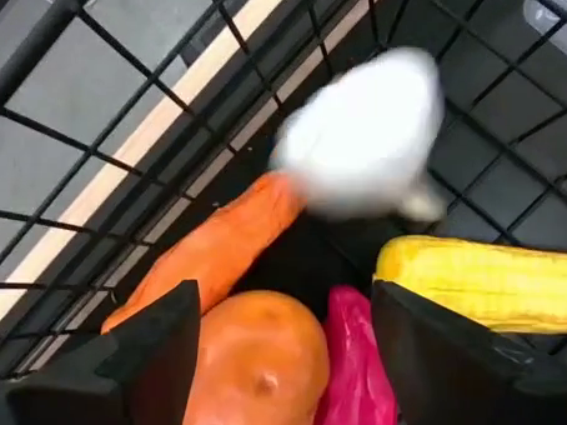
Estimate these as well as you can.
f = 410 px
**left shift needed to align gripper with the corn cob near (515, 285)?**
no

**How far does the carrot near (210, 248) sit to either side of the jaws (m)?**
left: 0.027 m

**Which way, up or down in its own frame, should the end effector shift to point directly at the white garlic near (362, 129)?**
up

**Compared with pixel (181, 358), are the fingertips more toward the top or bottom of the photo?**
top

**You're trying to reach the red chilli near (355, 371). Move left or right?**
right

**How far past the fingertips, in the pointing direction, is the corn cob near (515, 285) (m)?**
0.032 m

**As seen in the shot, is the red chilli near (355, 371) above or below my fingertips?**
below

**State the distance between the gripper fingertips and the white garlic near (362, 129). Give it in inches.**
2.8 in

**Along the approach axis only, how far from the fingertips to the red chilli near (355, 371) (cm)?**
3.3 cm

